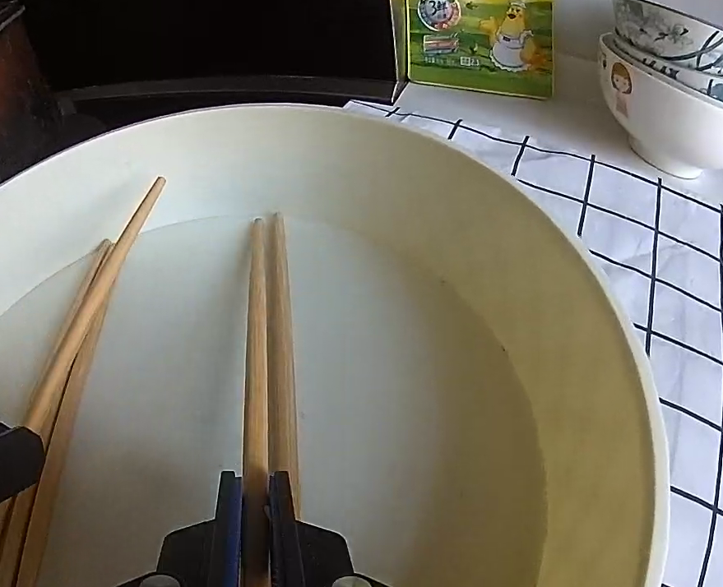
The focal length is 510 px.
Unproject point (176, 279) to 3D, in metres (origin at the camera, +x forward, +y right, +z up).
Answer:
(0.215, -0.082, 0.007)

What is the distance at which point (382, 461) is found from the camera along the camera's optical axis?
155 millimetres

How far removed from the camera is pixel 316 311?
0.199 meters

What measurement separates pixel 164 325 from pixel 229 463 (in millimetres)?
72

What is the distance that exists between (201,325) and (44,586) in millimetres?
117

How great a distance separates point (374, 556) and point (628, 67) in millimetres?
325

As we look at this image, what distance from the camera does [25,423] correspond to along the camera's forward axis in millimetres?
155

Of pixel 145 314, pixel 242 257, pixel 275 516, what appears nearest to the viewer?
pixel 275 516

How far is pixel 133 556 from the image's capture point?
0.130 metres

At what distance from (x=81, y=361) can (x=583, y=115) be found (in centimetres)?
40.6

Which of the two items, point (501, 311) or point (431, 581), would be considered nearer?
point (431, 581)

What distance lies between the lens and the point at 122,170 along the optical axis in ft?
0.719

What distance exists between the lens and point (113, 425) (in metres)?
0.164

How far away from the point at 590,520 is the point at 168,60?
49.7 centimetres

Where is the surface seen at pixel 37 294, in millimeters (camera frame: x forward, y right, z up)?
(217, -161, 4)

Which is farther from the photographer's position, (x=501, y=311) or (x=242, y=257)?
(x=242, y=257)

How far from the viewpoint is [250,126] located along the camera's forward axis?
0.213 metres

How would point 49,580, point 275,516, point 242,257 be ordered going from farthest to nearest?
1. point 242,257
2. point 49,580
3. point 275,516

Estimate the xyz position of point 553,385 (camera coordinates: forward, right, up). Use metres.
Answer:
(0.152, 0.062, -0.027)

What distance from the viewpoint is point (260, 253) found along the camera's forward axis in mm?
218

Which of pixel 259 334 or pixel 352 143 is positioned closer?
pixel 259 334

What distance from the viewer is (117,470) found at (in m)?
0.151

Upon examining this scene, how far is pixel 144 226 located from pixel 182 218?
2.0 centimetres
